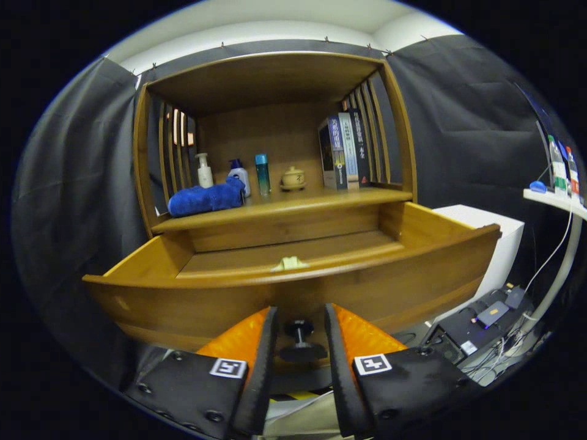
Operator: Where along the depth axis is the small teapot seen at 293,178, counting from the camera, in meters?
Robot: 0.610m.
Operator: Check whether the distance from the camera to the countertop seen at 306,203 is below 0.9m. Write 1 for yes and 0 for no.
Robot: 1
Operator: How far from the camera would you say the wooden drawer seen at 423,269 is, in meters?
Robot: 0.148m.
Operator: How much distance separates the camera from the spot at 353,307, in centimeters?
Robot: 15.2cm.
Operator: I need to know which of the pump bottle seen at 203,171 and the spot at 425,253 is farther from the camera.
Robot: The pump bottle seen at 203,171.
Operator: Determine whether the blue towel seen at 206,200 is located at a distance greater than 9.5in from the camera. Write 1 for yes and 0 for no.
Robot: 1
